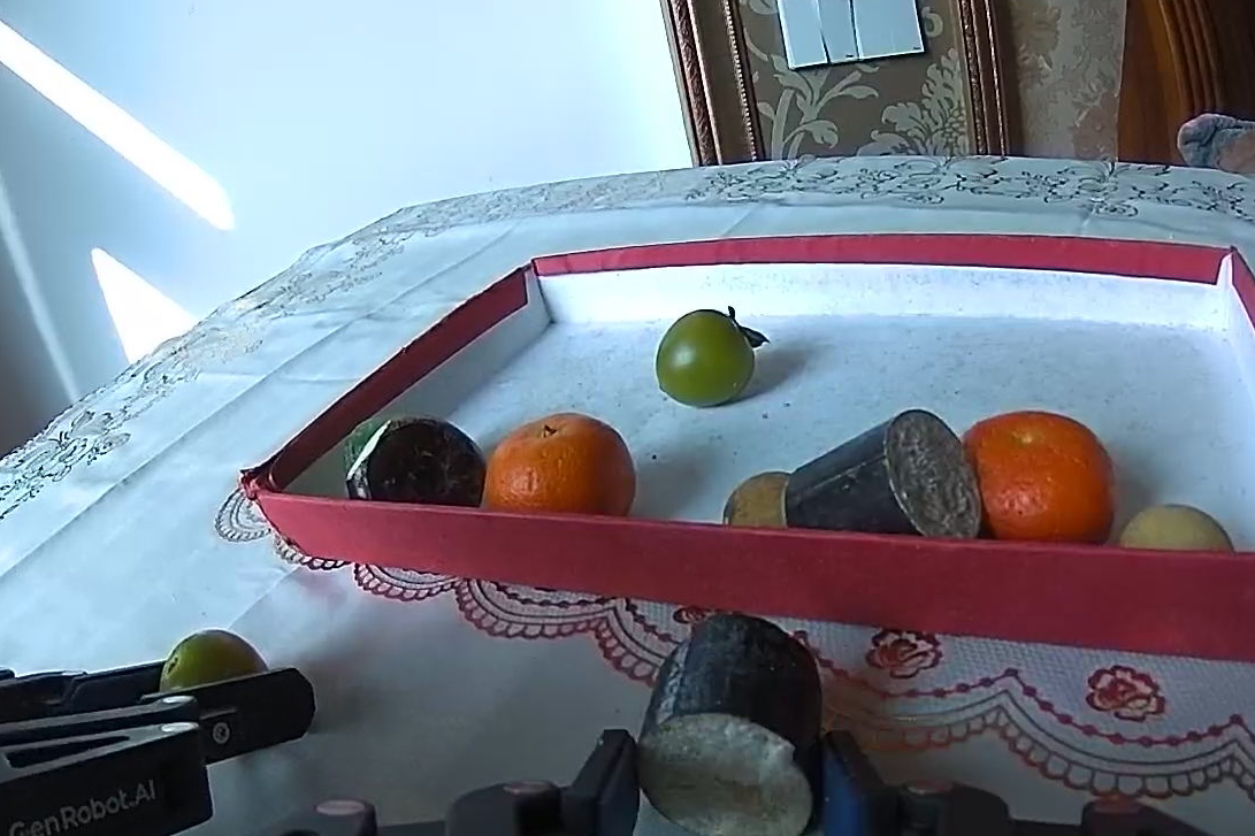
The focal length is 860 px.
ok so the green tomato @ (709, 354) and the dark sugarcane chunk @ (735, 707), which one is further away from the camera in this shot
the green tomato
Is the green tomato @ (709, 354) more than 2 centimetres wide, edge to edge?
yep
The tray @ (1163, 344) and the green tomato @ (709, 354): distance?
about 17.1 centimetres
What's the camera depth reading for the tray?
about 28.8 centimetres
